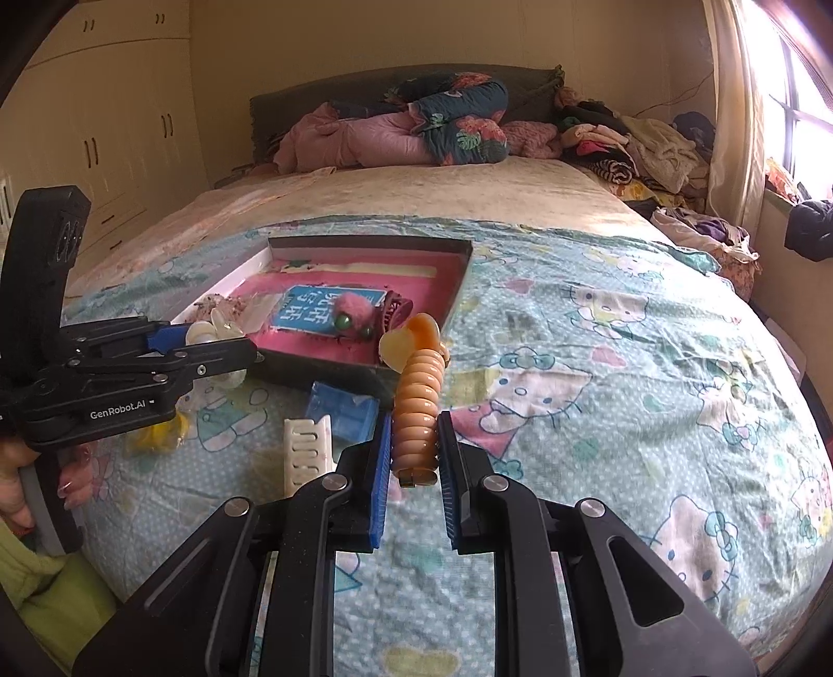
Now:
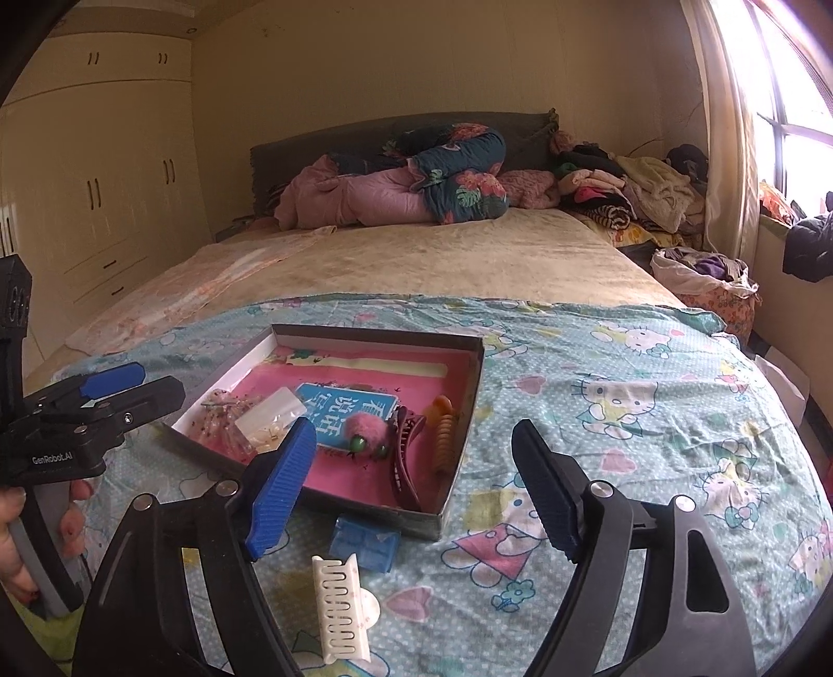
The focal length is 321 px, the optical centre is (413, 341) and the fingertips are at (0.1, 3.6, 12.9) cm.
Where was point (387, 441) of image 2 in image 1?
[373, 322]
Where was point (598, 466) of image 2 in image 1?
[587, 356]
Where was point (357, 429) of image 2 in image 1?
[343, 307]
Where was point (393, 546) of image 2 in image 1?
[370, 411]
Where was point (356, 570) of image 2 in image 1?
[329, 432]
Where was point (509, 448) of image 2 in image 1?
[496, 335]
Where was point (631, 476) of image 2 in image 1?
[621, 370]
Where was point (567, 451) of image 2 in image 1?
[555, 341]
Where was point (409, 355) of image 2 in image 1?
[400, 259]
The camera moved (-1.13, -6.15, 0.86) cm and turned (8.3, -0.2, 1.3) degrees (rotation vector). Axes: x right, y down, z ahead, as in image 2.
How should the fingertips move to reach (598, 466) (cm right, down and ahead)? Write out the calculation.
In image 1: (587, 356)
Lens distortion: too large to triangulate
Estimated depth ≈ 22.1 cm
Right of the camera ≈ 15.6 cm
Down from the camera ≈ 10.4 cm
Offset = (right, down, depth) - fingertips = (15.6, 10.4, 22.1) - (0.1, 3.6, 12.9) = (15.5, 6.8, 9.2) cm
Would the fingertips close on that exact spot? no
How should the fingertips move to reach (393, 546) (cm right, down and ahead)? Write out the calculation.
In image 1: (370, 411)
Lens distortion: too large to triangulate
Estimated depth ≈ 17.6 cm
Right of the camera ≈ -1.2 cm
Down from the camera ≈ 13.2 cm
Offset = (right, down, depth) - fingertips = (-1.2, 13.2, 17.6) - (0.1, 3.6, 12.9) = (-1.3, 9.6, 4.7) cm
Would the fingertips close on that exact spot? no
